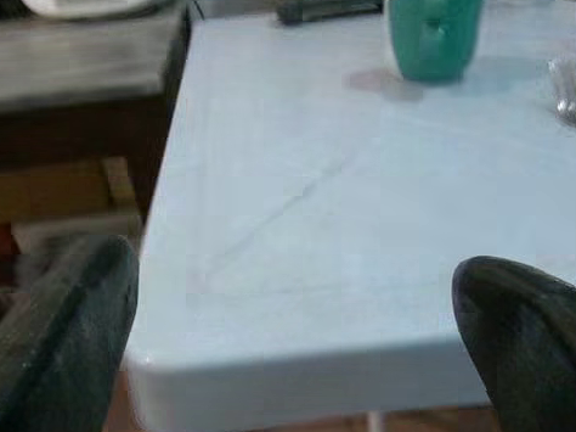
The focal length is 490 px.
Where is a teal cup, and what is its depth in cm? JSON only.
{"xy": [434, 17], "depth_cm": 37.3}
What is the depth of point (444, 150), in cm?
31.4
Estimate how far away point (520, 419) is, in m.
0.080
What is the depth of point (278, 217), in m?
0.259
